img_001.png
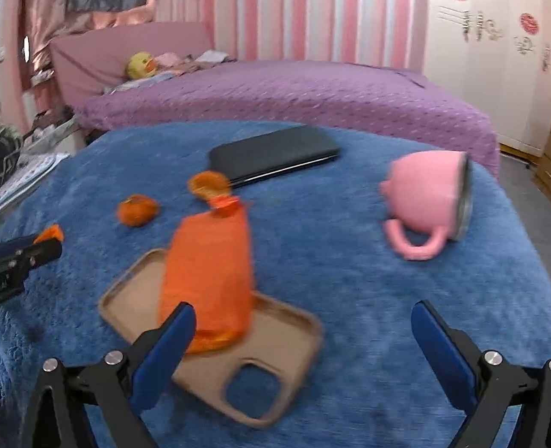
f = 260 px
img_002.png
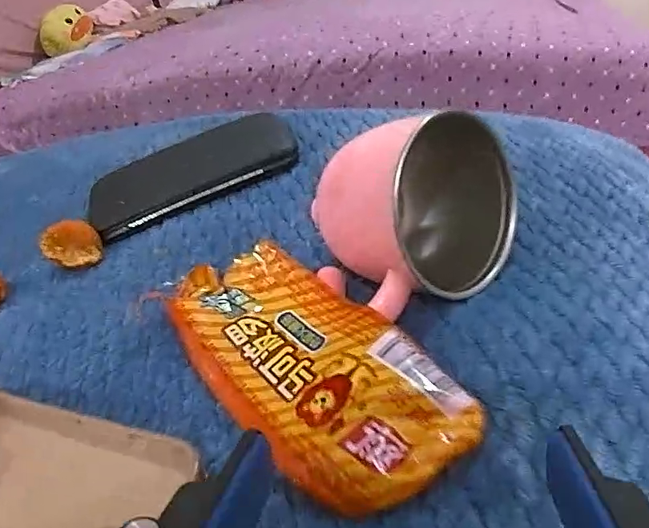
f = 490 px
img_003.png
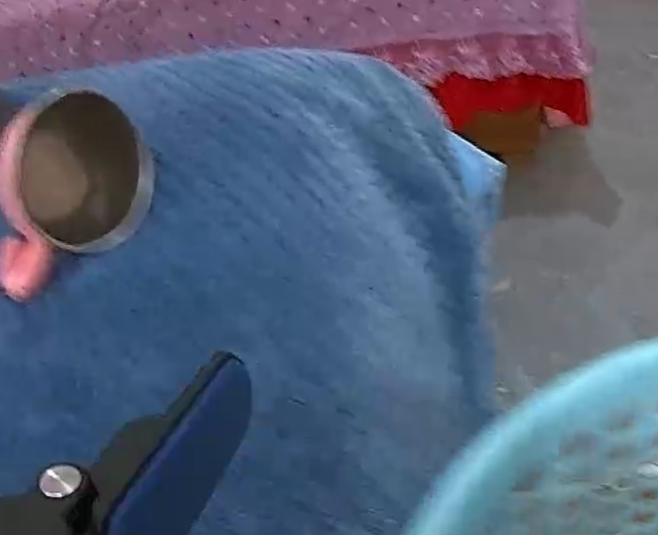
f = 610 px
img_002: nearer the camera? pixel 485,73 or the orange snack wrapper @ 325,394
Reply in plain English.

That's the orange snack wrapper @ 325,394.

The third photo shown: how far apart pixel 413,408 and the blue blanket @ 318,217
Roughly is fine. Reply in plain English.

The distance is about 0.10m.

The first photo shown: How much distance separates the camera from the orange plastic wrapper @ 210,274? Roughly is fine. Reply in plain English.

The camera is 0.17m from the orange plastic wrapper @ 210,274.

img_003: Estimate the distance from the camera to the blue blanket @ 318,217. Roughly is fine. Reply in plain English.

Around 0.30m.

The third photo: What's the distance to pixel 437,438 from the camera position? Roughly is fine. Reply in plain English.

Estimated at 0.25m.

